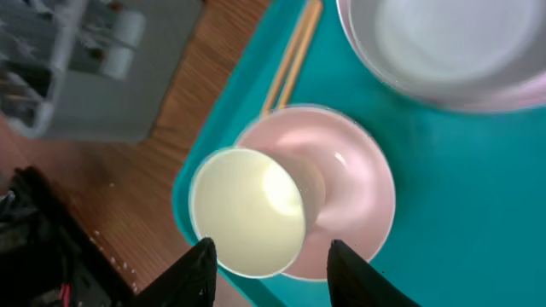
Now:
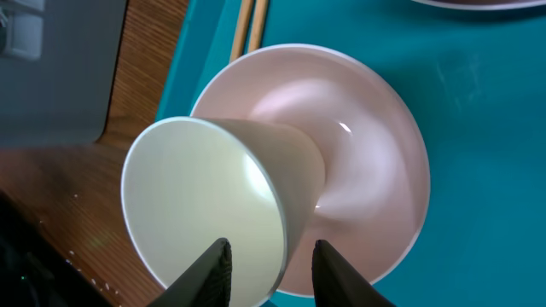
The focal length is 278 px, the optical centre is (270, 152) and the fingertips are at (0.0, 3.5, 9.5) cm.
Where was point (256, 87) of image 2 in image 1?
[285, 126]
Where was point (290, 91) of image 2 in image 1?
[307, 133]
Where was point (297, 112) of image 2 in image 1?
[309, 148]
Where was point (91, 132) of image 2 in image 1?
[136, 135]
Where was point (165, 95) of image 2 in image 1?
[210, 118]
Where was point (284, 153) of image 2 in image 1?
[302, 177]
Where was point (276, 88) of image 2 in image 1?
[296, 129]
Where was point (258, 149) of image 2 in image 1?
[293, 175]
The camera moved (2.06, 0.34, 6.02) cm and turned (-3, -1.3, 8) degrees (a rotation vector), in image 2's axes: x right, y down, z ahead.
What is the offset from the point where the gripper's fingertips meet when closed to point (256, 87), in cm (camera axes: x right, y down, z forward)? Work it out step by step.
In image 1: (285, 126)
Lens distortion: small
With the camera's turn undone = (285, 126) rotated by (3, 1.3, -8) degrees = (287, 109)
Shift in x = 287 - 256 = 31 px
Pixels from centre = 287 - 270 = 17 px
Depth = (focal length * move right - pixels from centre * move ahead) / shift = (278 * 2.06 - 17 * 6.02) / 31 = (572.68 - 102.34) / 31 = 470.34 / 31 = 15.2 cm
Right of the camera = (x - centre x) * depth / focal length = (256 - 270) * 15.2 / 278 = -0.8 cm
Down from the camera = (y - centre y) * depth / focal length = (87 - 152) * 15.2 / 278 = -3.6 cm
Offset = (right, down, depth) - fingertips = (-0.8, -3.6, 15.2) - (0.0, 3.5, 9.5) = (-0.8, -7.1, 5.7) cm
Between the fingers? no
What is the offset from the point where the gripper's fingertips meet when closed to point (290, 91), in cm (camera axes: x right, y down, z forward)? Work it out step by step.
In image 1: (307, 133)
Lens distortion: small
With the camera's turn undone = (307, 133) rotated by (3, 1.3, -8) degrees = (310, 113)
Shift in y = 113 - 91 = 22 px
Pixels from centre = 113 - 152 = -39 px
Depth = (focal length * move down - pixels from centre * move ahead) / shift = (278 * 0.34 - (-39) * 6.02) / 22 = (94.52 - (-234.78)) / 22 = 329.3 / 22 = 15.0 cm
Right of the camera = (x - centre x) * depth / focal length = (290 - 270) * 15.0 / 278 = 1.1 cm
Down from the camera = (y - centre y) * depth / focal length = (91 - 152) * 15.0 / 278 = -3.3 cm
Offset = (right, down, depth) - fingertips = (1.1, -3.3, 15.0) - (0.0, 3.5, 9.5) = (1.1, -6.8, 5.5) cm
Between the fingers? no
